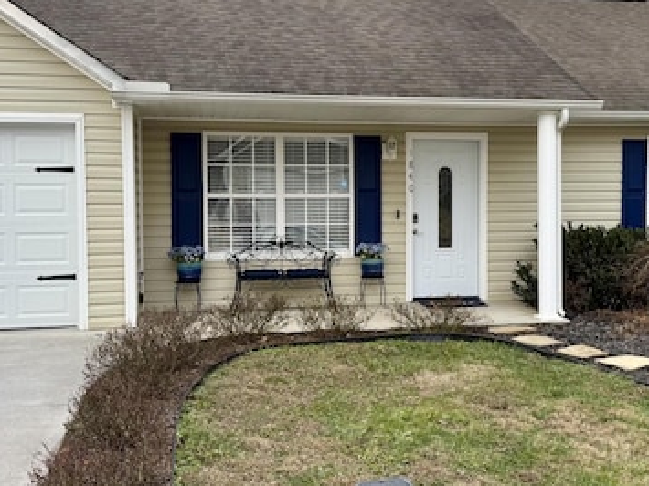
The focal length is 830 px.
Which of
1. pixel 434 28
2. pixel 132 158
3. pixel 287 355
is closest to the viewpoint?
pixel 287 355

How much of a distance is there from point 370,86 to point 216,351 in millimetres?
3409

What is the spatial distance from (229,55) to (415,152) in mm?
2576

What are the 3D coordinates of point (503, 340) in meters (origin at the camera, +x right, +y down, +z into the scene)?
(1.68, 0.92, 7.64)

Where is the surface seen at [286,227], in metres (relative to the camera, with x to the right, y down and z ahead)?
(-0.46, -0.19, 10.17)

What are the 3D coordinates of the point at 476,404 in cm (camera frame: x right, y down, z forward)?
(103, 110, 557)

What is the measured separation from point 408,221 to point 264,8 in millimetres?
3408

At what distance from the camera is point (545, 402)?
5.61 meters

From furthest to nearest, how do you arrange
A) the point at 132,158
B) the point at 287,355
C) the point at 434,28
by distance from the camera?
1. the point at 434,28
2. the point at 132,158
3. the point at 287,355

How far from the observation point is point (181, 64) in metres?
8.97

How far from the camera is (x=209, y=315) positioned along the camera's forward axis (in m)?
8.15

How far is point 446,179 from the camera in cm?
1037

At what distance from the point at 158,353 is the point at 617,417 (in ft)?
11.0

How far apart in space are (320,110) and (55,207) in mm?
2987

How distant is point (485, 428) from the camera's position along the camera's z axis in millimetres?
5032

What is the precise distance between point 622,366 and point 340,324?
8.86 ft

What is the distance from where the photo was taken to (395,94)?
8.83m

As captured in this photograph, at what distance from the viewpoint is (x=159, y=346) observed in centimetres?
655

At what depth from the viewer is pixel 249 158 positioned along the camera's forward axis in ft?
33.0

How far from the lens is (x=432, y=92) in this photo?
887 cm

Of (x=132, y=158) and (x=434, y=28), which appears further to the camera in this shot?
(x=434, y=28)

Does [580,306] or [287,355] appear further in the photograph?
[580,306]
